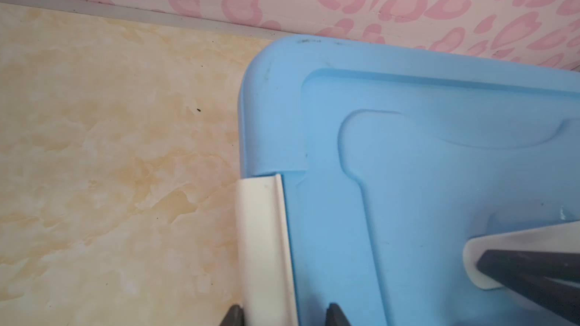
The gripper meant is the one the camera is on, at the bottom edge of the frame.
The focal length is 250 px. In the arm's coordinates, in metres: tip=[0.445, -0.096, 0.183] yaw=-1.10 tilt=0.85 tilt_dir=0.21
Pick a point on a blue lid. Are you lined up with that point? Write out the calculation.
Blue lid: pixel (423, 150)
Spot straight below the gripper: (280, 320)
Gap right in the picture ≈ 0.078 m
Gap up in the picture ≈ 0.072 m
Picture right, in the arm's axes = (cos(yaw), sin(yaw)) = (cos(-1.10), sin(-1.10)) = (0.454, -0.891)
Picture up, in the arm's axes = (-sin(yaw), cos(yaw)) = (0.891, 0.454)
Move = gap right × picture right + gap up × picture up = 0.078 × (0.454, -0.891) + 0.072 × (0.891, 0.454) = (0.100, -0.037) m
Target = tip + move = (0.445, -0.096) + (0.100, -0.037) = (0.545, -0.133) m
Distance to move = √(0.100² + (-0.037)²) = 0.107 m
Lined up (within 0.02 m)? 0.107 ≥ 0.02, so no
